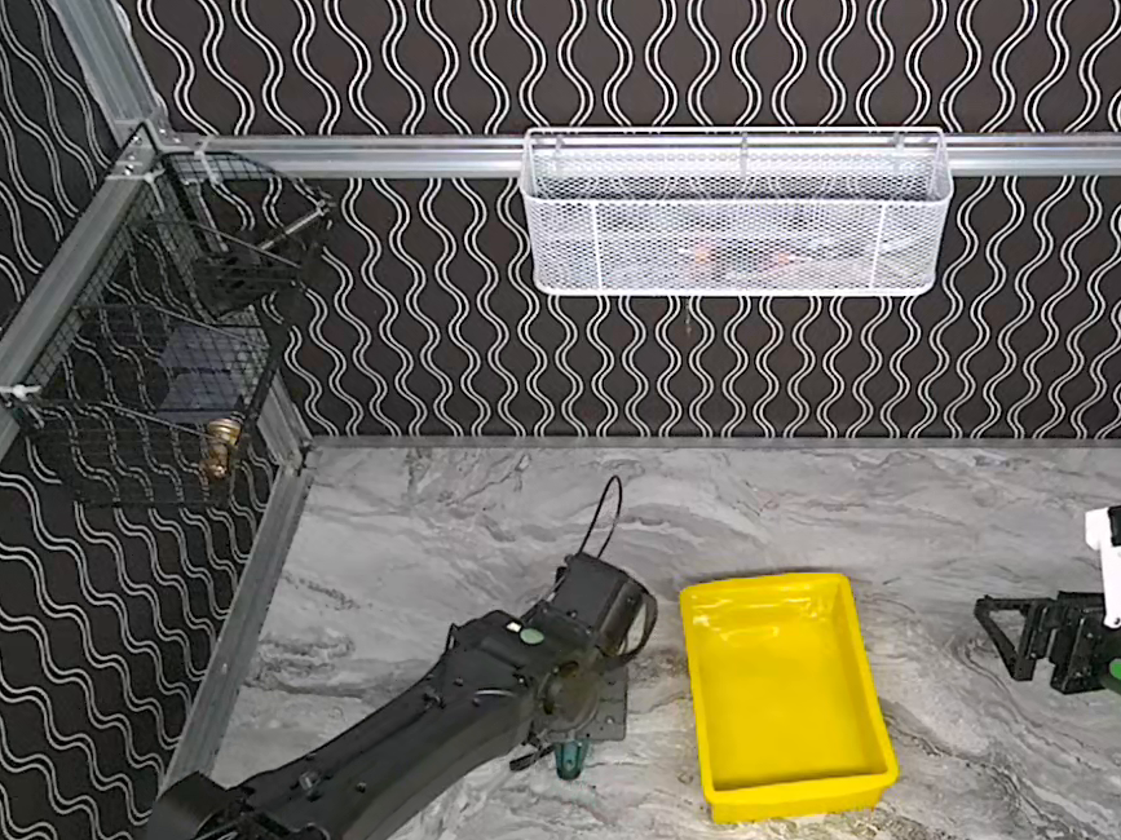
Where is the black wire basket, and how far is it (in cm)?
(162, 356), 93.0 cm
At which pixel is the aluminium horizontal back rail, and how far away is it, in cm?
(176, 155), 92.6 cm
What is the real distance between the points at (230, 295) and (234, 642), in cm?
39.5
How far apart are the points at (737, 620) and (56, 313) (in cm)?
68.4
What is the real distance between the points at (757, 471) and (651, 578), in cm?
21.7
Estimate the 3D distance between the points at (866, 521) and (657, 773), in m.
0.409
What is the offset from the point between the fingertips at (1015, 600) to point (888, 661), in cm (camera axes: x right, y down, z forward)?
-6.5, 7.7, 21.7
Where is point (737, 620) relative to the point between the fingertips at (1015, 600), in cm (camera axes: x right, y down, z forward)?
-22.6, 3.7, 25.3
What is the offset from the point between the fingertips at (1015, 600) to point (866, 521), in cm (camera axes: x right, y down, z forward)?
-6.7, -7.5, 34.7
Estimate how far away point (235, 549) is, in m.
1.141
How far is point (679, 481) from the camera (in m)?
1.200
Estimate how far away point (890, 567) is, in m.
1.108
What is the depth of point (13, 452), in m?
0.721
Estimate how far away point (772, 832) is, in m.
0.912
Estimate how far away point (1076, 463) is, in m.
1.213
